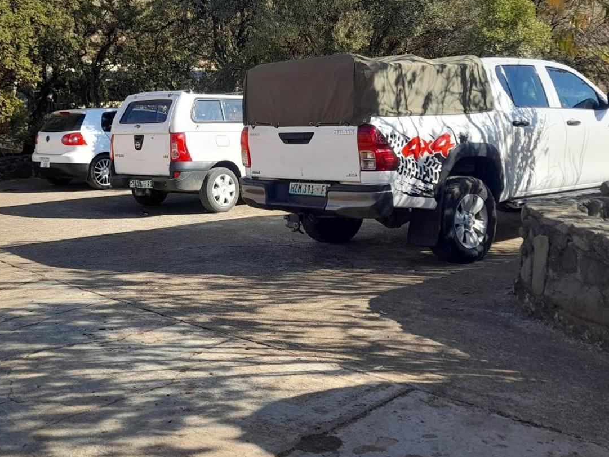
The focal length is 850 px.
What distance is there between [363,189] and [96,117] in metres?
8.77

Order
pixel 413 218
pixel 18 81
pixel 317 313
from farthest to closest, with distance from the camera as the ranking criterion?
pixel 18 81, pixel 413 218, pixel 317 313

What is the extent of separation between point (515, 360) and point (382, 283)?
227 cm

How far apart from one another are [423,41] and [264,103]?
10731 mm

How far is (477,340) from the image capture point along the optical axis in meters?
5.85

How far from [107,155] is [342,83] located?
8.52 meters

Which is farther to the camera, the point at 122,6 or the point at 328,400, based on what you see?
the point at 122,6

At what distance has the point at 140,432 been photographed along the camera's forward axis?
4256 mm

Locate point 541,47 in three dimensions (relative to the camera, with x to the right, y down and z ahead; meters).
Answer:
(5.61, -4.35, 20.66)

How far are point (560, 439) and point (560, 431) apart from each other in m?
0.10

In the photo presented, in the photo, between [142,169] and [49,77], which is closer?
[142,169]

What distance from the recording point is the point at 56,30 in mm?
17656

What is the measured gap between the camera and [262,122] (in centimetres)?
876

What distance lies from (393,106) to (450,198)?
1021 mm

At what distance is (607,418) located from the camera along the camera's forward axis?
457cm

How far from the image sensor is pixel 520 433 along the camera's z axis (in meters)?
4.38

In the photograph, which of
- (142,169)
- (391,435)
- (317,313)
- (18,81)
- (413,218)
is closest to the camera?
(391,435)

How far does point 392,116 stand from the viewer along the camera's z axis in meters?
7.84

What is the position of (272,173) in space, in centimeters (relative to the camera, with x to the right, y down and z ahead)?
(-33, -56, 860)

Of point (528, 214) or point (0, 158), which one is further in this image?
point (0, 158)

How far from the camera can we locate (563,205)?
6.82m

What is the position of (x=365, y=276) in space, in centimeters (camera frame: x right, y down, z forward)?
(55, 43, 790)

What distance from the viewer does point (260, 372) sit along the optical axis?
5153 mm
